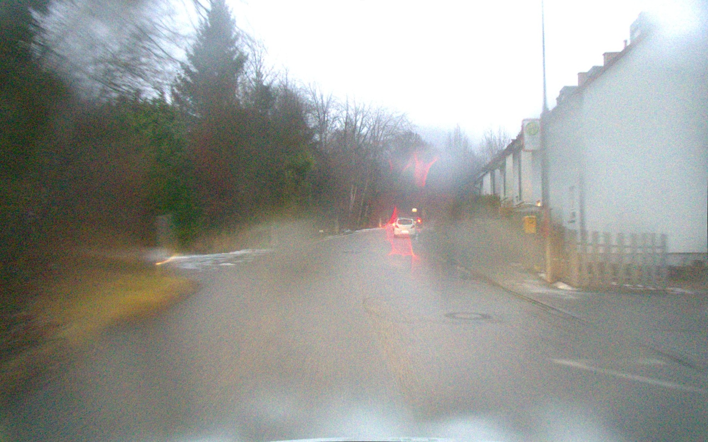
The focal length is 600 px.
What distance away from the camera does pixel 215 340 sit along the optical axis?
23.9 feet

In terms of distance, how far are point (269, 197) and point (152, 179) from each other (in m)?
8.26

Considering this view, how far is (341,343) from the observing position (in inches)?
283

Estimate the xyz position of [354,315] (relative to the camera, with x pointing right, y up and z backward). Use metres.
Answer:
(-0.09, -1.45, -9.28)

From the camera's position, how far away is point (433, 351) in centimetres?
696

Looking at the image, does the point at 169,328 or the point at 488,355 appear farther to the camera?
the point at 169,328

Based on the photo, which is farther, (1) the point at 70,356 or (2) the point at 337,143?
(2) the point at 337,143

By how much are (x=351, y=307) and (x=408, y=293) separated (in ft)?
6.91

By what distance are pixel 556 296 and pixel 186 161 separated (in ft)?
58.2

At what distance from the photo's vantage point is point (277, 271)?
17.0 metres

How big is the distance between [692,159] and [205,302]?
15.3 meters

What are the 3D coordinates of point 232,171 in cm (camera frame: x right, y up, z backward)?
(-564, 196, -2639)

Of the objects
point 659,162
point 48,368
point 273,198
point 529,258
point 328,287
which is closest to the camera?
point 48,368

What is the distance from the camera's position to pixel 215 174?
2568 cm

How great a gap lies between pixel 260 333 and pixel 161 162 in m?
18.7

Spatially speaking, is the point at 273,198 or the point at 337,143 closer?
the point at 273,198

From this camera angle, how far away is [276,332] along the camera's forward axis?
25.8 ft

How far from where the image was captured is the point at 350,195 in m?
76.3

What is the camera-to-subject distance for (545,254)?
1570 centimetres

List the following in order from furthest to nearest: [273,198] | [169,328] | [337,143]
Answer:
1. [337,143]
2. [273,198]
3. [169,328]

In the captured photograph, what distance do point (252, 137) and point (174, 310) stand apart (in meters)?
17.6

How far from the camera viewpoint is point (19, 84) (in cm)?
855

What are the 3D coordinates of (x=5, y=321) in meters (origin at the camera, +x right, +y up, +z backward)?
(-4.80, -1.34, -8.06)
